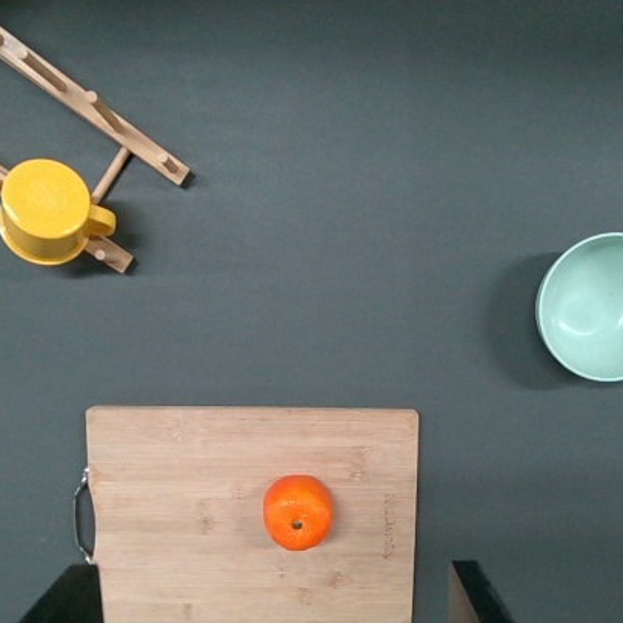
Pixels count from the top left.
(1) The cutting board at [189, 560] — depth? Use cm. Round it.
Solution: Relative to the camera, the cutting board at [189, 560] sits at a depth of 61 cm.
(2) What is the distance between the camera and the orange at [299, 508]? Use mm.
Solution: The camera is separated from the orange at [299, 508] by 547 mm.
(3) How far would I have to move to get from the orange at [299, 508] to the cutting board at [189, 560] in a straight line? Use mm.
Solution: Between the orange at [299, 508] and the cutting board at [189, 560], the distance is 148 mm.
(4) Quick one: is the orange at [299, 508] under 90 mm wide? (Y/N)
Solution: Y
